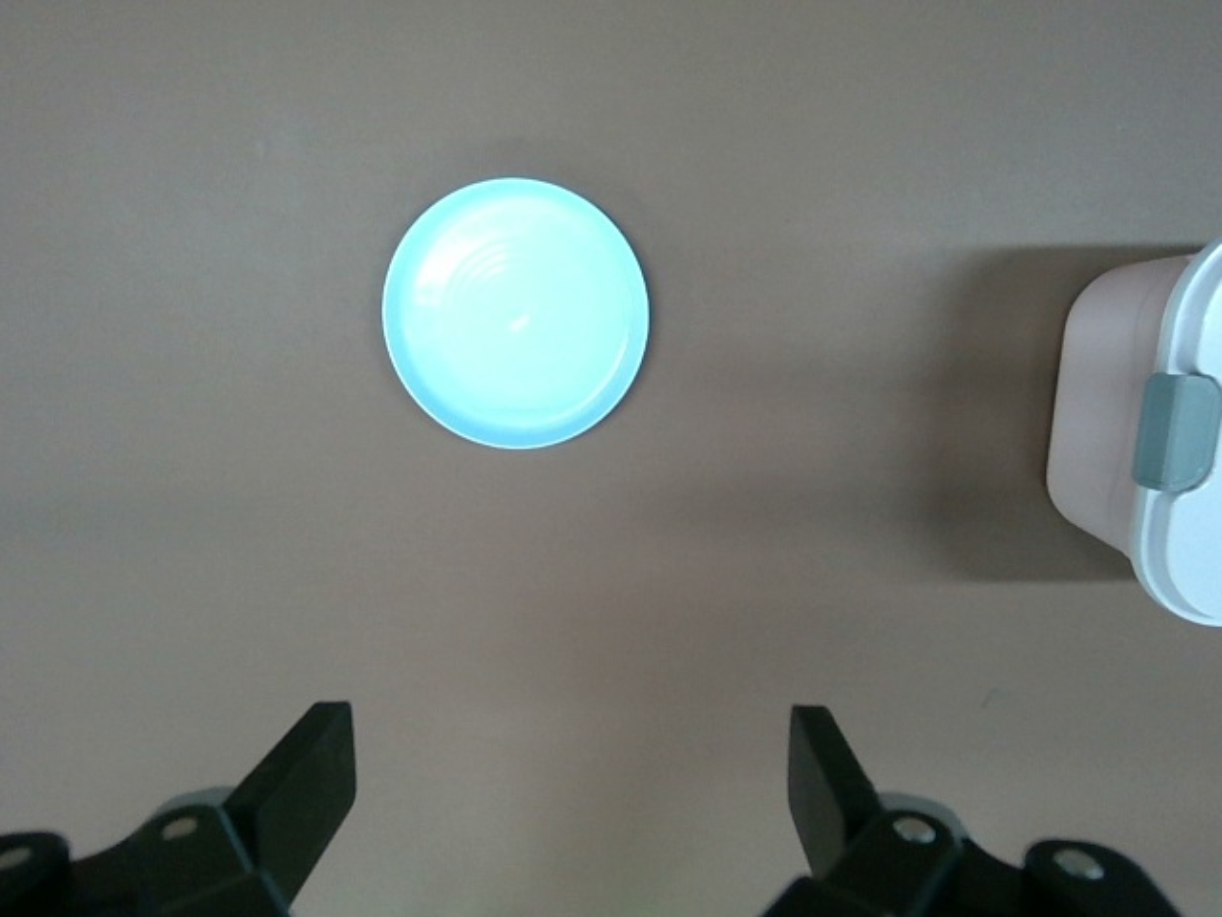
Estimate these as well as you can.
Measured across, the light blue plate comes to 0.18 metres.
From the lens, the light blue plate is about 0.52 metres away.
